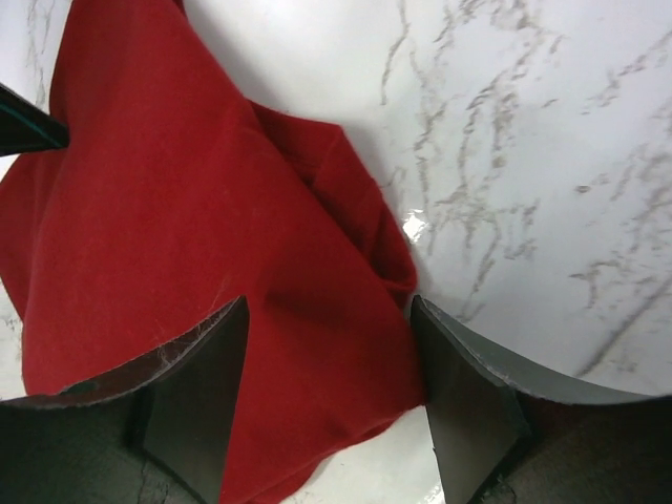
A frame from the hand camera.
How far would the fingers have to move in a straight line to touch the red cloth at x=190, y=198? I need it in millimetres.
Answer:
My estimate: 81 millimetres.
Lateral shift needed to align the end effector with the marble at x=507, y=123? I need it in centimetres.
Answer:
For the marble at x=507, y=123: 6.0 centimetres to the right.
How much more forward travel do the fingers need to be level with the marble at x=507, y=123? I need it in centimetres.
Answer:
Approx. 4.1 centimetres.
